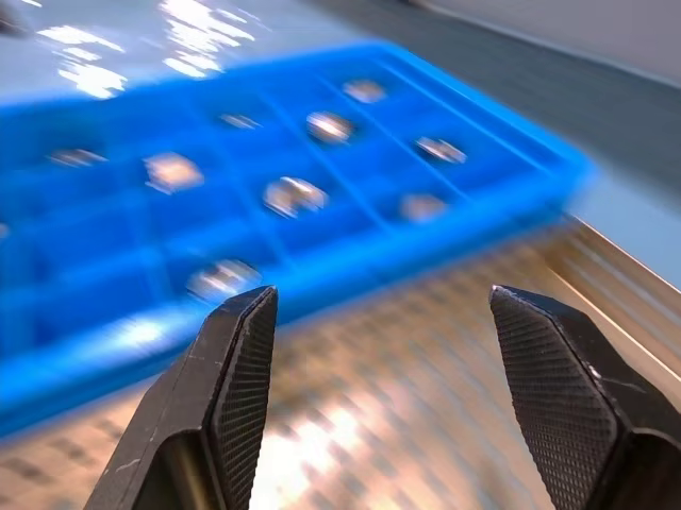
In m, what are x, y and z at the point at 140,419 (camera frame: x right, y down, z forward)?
(-0.029, 0.024, 0.062)

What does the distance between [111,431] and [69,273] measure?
3.72 inches

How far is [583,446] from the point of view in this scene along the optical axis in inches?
2.59

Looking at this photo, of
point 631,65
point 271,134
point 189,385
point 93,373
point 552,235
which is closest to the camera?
point 189,385

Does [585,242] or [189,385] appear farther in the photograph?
[585,242]

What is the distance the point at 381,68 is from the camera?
361 millimetres

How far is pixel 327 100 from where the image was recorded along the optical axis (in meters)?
0.34

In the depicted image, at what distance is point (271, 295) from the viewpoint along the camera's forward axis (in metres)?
0.10

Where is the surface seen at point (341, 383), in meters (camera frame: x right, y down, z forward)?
(0.003, 0.057, 0.191)

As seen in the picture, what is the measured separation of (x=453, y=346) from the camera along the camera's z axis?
20.7 centimetres

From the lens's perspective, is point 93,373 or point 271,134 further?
point 271,134

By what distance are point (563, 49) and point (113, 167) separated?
524mm

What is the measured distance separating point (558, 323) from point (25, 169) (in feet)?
0.99

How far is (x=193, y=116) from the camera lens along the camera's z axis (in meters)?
0.31

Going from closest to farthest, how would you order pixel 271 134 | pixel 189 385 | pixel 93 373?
pixel 189 385 → pixel 93 373 → pixel 271 134

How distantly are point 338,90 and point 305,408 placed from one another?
26.6cm

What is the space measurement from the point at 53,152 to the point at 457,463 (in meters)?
0.30

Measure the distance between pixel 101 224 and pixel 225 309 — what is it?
0.19 m

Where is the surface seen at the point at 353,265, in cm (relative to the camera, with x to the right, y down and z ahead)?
(0.8, 0.3, 18.1)

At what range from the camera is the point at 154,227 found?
232mm

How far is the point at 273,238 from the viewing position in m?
0.23

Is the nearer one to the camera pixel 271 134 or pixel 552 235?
pixel 552 235

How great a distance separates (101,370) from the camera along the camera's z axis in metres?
0.14
